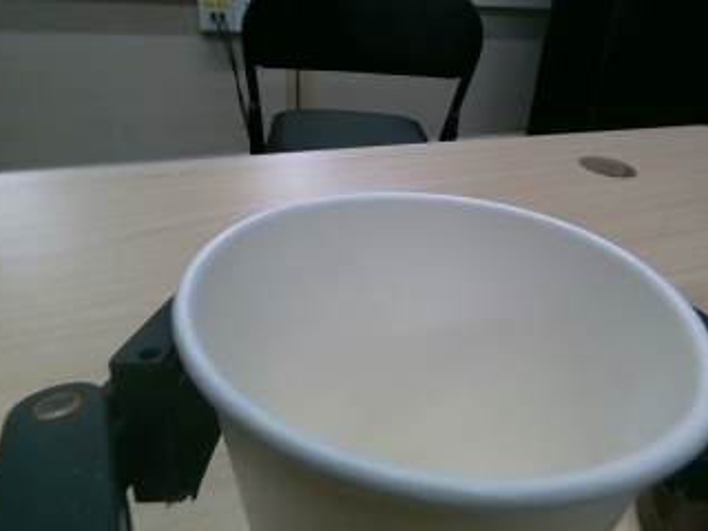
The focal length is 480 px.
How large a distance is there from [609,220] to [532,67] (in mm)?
1545

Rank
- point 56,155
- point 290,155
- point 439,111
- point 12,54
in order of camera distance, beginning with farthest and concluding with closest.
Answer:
point 439,111, point 56,155, point 12,54, point 290,155

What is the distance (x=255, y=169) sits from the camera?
0.366 meters

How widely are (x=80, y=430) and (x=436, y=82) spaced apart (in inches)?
64.72

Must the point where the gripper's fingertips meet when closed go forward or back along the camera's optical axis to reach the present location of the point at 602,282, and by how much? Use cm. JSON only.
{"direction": "back", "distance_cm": 2.8}

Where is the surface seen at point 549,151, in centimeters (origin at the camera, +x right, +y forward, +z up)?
(18.4, 44.4, 10.7)

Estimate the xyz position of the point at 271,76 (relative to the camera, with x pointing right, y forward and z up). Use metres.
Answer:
(-0.238, 1.384, 0.544)

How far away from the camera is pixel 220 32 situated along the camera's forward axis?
125.9cm

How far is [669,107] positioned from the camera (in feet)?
4.136

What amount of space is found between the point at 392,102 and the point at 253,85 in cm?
69.3

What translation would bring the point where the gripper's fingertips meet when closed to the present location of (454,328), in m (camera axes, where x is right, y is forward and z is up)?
(0.009, -0.011, -0.006)

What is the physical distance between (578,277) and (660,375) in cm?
2.5

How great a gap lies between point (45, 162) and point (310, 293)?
1482mm

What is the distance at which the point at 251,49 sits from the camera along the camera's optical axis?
2.844ft

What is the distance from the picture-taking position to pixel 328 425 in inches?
3.98

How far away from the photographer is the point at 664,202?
1.190ft

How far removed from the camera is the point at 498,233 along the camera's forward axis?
0.098 meters

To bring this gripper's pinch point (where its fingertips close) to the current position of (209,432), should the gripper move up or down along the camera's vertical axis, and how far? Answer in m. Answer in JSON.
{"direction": "down", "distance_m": 0.020}

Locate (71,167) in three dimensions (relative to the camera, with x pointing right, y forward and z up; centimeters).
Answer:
(-77.1, 132.5, 26.9)

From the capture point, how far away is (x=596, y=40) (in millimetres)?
1293

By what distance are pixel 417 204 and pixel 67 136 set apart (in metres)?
1.447

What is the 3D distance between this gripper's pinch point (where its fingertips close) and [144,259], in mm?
189

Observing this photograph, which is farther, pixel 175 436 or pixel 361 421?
pixel 361 421

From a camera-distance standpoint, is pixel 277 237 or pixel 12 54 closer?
pixel 277 237

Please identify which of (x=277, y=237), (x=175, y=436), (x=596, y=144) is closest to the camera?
(x=175, y=436)

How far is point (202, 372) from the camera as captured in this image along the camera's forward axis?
0.058m
